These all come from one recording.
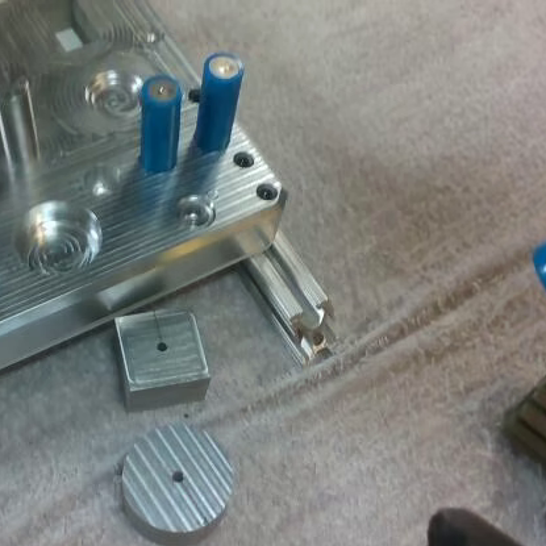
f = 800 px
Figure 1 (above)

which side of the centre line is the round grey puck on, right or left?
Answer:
Left
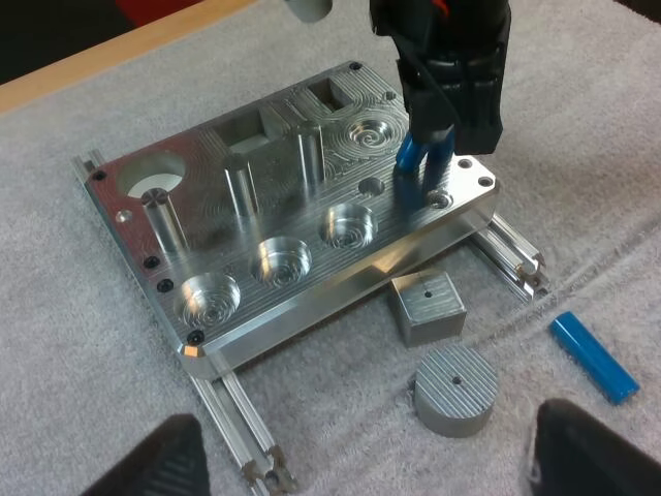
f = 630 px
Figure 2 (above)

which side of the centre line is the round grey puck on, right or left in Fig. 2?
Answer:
Right
